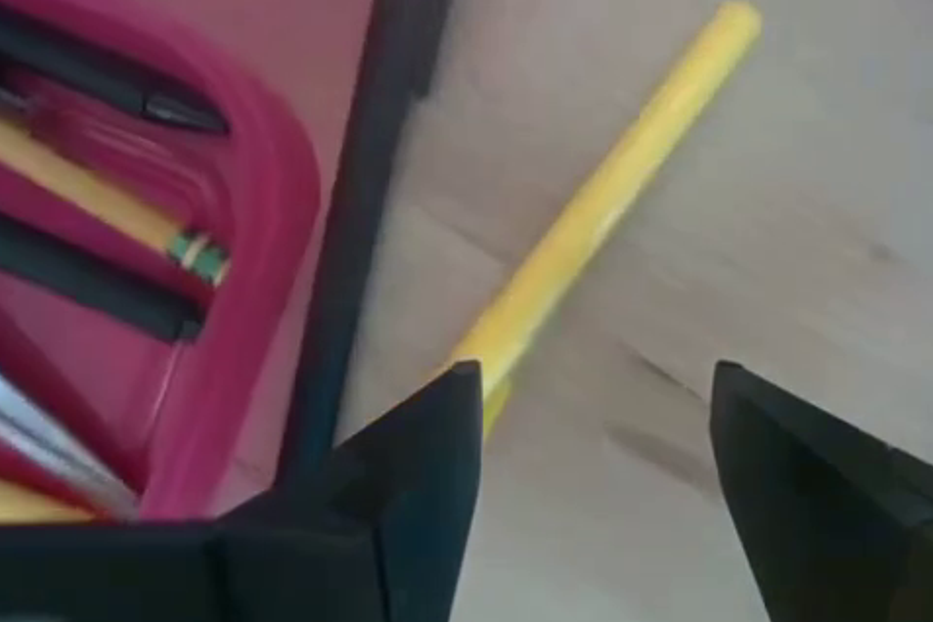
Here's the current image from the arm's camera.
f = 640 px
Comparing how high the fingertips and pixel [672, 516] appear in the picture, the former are higher.
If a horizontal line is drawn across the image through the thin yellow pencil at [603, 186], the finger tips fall below it.
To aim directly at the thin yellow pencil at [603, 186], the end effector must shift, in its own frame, up.
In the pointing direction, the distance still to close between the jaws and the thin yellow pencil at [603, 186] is 0.024 meters.
